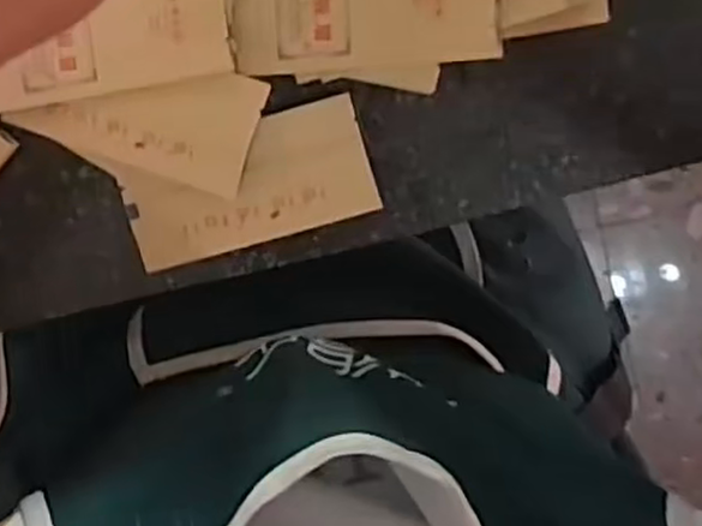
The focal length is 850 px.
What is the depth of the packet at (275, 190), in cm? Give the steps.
Edge pixels: (129, 220), (366, 150)
Physical size ≈ 10.8 cm
Size in pixels = √((366 - 129)² + (220 - 150)²) = 247 px
Distance from the camera = focal length · physical size / size in pixels = 850 · 10.8 / 247 = 37.2 cm
